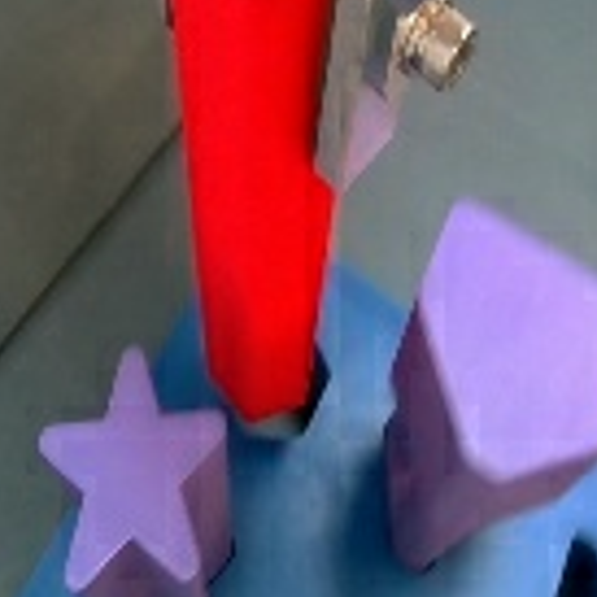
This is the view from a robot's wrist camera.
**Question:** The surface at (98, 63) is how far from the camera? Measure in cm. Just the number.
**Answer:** 33.2

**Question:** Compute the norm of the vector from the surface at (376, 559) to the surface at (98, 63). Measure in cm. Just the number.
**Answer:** 21.8

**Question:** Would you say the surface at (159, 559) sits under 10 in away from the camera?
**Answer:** Yes.

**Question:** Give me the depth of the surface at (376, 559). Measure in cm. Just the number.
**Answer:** 25.5

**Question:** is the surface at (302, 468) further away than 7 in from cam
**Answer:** Yes.

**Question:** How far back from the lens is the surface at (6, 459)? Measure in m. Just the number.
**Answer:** 0.305

